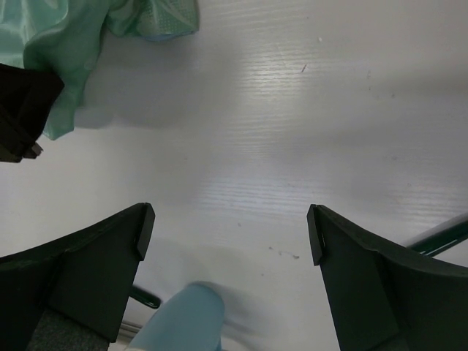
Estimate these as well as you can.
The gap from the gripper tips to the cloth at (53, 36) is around 21 centimeters.
